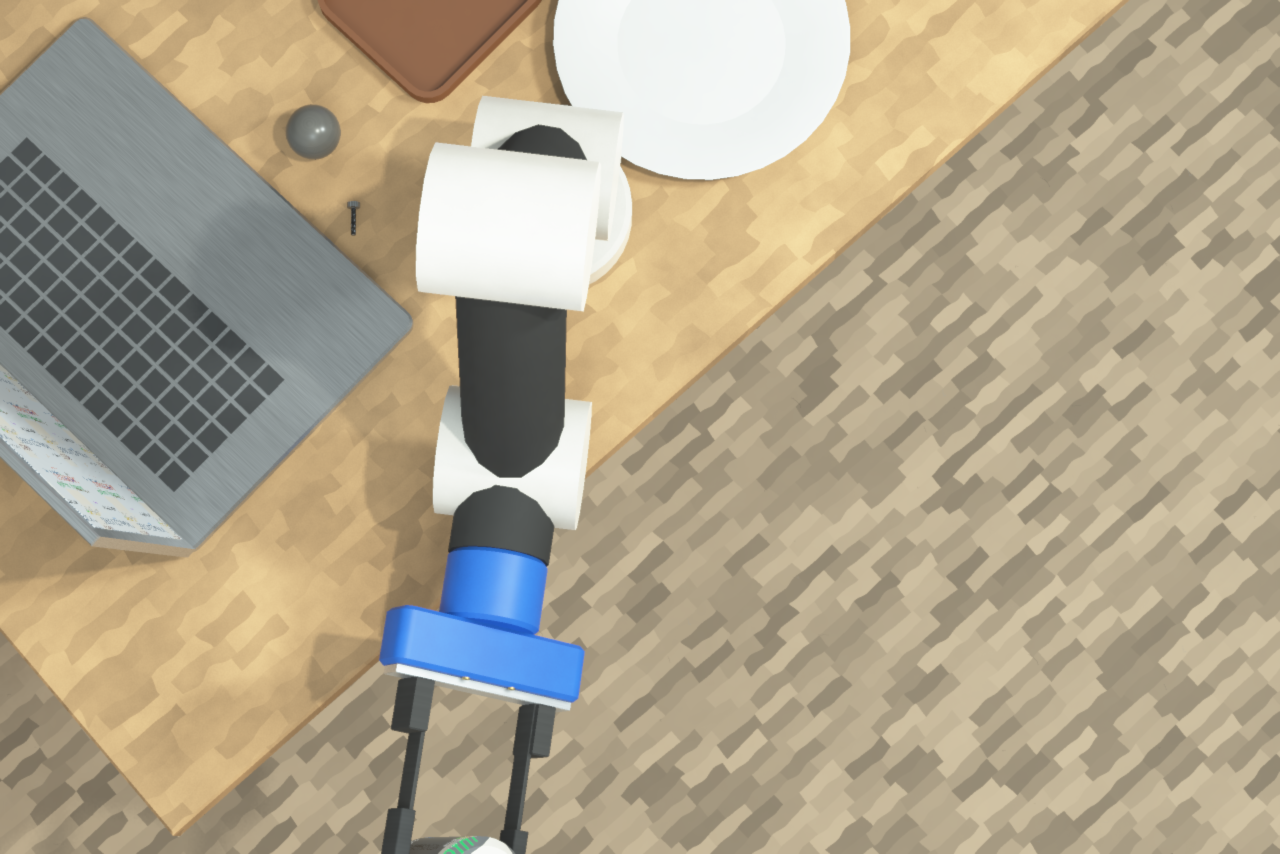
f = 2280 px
[INFO] the laptop at (159, 306) depth (from camera): 1.6 metres
[INFO] the spot at (395, 841)–the ball at (313, 131) distance: 0.5 metres
[INFO] the spot at (1127, 325)/the ball at (313, 131) closer to camera: the ball at (313, 131)
[INFO] depth to the spot at (538, 822): 2.4 metres
